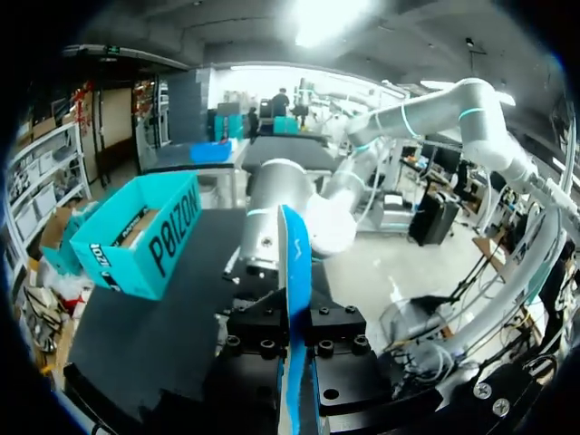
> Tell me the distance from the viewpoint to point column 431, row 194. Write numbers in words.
one hundred seventy-five centimetres
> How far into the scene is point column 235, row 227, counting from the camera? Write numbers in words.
sixty-two centimetres
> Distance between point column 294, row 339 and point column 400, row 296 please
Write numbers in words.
one hundred fifty-nine centimetres
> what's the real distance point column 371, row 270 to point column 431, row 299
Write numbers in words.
seventy-five centimetres
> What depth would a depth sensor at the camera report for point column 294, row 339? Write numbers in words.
nine centimetres
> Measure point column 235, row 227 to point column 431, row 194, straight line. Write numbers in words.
two hundred eleven centimetres
